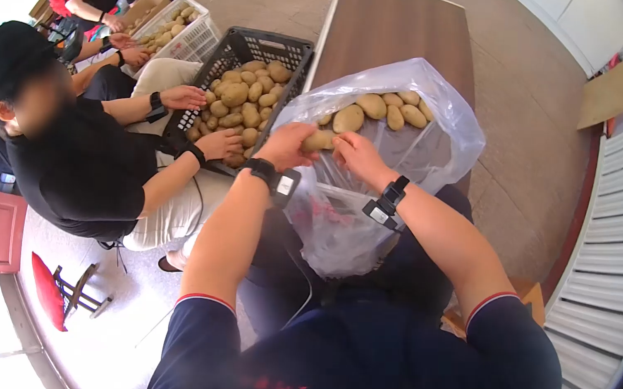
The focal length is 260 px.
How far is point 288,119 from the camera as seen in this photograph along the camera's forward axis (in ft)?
1.99

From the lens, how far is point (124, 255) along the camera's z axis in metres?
1.07

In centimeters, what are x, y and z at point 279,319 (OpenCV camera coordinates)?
(-6.4, 27.6, 50.6)

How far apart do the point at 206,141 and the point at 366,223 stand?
481mm

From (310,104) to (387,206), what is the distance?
304mm

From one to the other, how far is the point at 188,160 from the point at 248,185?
300 millimetres

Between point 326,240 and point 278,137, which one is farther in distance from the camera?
point 326,240

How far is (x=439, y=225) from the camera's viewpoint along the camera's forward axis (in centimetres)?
36.9

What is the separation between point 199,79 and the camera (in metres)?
0.79

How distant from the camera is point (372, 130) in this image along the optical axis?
27.20 inches

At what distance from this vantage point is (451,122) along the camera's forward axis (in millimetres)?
494

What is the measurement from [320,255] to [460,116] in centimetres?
46.3

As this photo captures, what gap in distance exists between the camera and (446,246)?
1.174 feet

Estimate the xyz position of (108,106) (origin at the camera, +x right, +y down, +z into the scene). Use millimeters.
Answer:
(-634, -269, 572)

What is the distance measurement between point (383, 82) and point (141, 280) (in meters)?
1.33

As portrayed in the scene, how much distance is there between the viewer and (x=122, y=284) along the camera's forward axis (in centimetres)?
103.4

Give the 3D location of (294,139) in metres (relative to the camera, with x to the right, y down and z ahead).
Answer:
(-0.032, -0.104, 0.473)

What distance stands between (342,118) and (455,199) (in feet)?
1.18

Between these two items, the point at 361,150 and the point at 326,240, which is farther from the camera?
the point at 326,240

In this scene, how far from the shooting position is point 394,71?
1.655 feet
